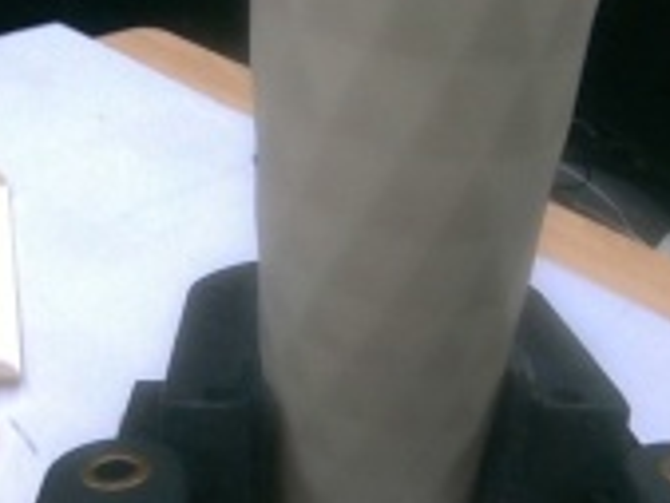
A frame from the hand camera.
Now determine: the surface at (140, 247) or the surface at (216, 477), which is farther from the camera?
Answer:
the surface at (140, 247)
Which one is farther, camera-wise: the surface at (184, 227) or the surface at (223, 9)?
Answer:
the surface at (223, 9)
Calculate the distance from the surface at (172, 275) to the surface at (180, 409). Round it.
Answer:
37 cm
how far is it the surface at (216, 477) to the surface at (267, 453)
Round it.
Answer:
1 cm
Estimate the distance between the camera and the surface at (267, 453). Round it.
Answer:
9 cm
